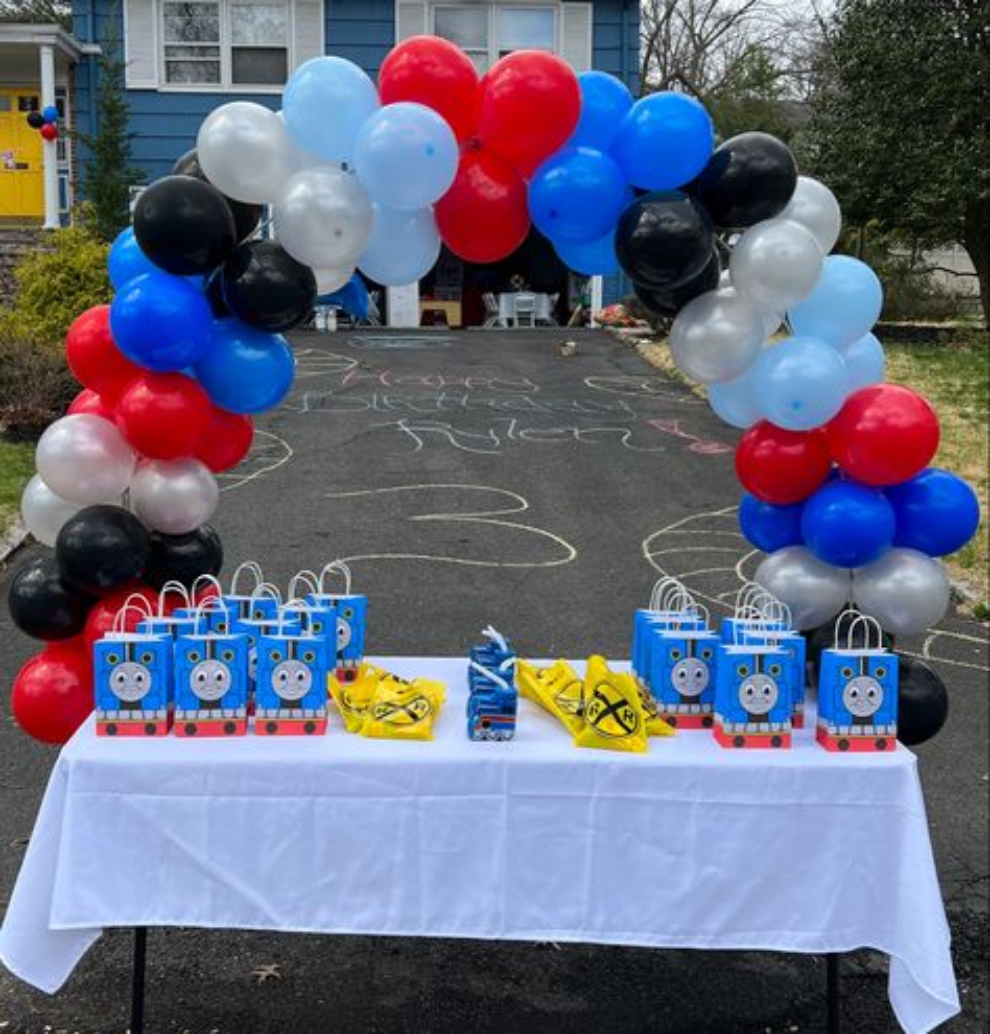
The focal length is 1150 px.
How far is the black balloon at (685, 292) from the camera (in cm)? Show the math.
Edge pixels: (636, 298), (722, 256)
Physical span ≈ 30.8 cm
Span in pixels = √((722 - 636)² + (298 - 256)²) = 96 px
Distance from the camera = focal length · physical span / span in pixels = 1150 · 30.8 / 96 = 369.0 cm
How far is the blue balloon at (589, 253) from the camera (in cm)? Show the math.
Edge pixels: (554, 249), (614, 236)
Physical span ≈ 20.3 cm
Span in pixels = √((614 - 554)² + (249 - 236)²) = 61 px
Distance from the camera = focal length · physical span / span in pixels = 1150 · 20.3 / 61 = 382.7 cm
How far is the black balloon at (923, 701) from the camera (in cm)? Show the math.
Edge pixels: (912, 657), (912, 747)
Physical span ≈ 28.2 cm
Span in pixels = 747 - 657 = 90 px
Distance from the camera = focal length · physical span / span in pixels = 1150 · 28.2 / 90 = 360.3 cm
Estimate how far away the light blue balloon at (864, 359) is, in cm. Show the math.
Edge pixels: (864, 335), (874, 384)
Physical span ≈ 16.7 cm
Span in pixels = √((874 - 864)² + (384 - 335)²) = 50 px
Distance from the camera = focal length · physical span / span in pixels = 1150 · 16.7 / 50 = 384.1 cm
